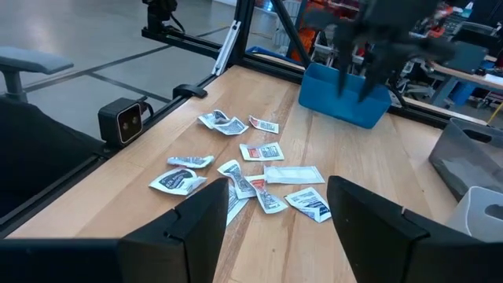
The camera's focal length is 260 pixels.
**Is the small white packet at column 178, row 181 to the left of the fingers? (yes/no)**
Yes

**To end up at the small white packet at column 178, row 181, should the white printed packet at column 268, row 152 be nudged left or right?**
Left

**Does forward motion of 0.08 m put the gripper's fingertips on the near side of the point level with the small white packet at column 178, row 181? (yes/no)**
Yes

